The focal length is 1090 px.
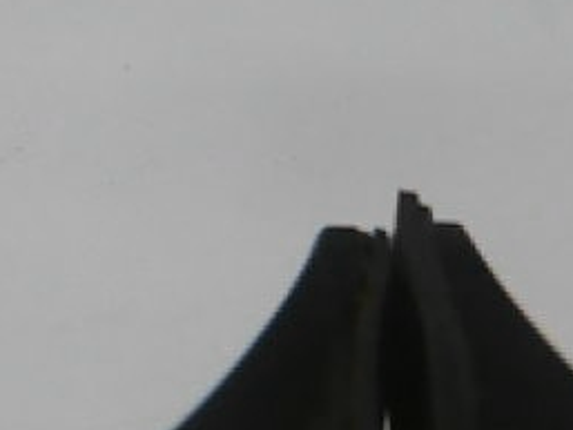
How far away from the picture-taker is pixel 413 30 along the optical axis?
1.396 feet

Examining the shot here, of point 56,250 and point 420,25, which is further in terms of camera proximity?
point 420,25

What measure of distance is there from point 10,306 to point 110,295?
30mm

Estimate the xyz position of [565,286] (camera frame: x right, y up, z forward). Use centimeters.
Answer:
(9.3, -2.4, 36.8)

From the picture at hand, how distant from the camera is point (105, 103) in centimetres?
40.2

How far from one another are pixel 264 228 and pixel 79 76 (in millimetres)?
94

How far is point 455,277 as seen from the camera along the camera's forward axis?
108 mm

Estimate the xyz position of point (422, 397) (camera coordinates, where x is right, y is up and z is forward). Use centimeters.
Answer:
(1.1, -1.5, 9.3)

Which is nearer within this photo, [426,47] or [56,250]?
[56,250]

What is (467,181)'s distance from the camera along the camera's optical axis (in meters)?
0.39

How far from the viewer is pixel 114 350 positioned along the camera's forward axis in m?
0.35

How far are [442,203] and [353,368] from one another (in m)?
0.30

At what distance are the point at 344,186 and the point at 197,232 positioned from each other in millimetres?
53

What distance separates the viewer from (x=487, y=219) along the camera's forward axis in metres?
0.38

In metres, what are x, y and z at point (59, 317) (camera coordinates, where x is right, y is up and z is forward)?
(-0.070, -0.031, 0.359)

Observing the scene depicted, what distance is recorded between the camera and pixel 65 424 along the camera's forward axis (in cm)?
34.2

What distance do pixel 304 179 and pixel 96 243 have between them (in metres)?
0.07

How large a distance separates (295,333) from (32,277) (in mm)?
281

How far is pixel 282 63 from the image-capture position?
0.41 m

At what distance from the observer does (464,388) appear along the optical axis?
0.278ft
